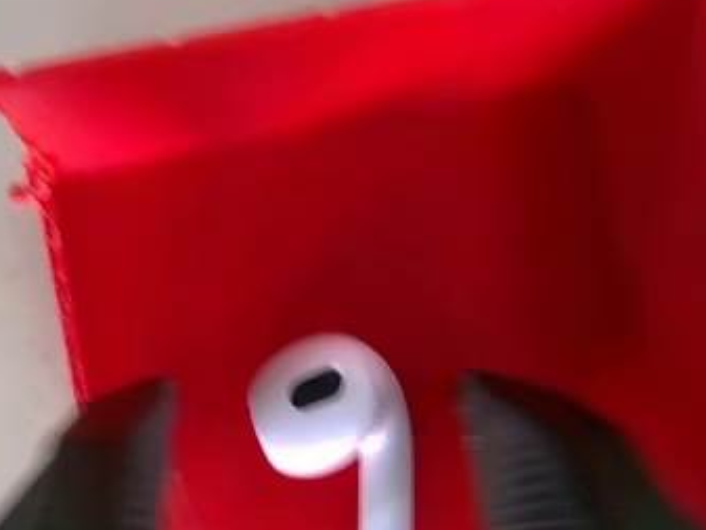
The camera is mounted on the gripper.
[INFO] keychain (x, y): not in the image
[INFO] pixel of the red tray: x=541, y=233
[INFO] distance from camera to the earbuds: 102 mm
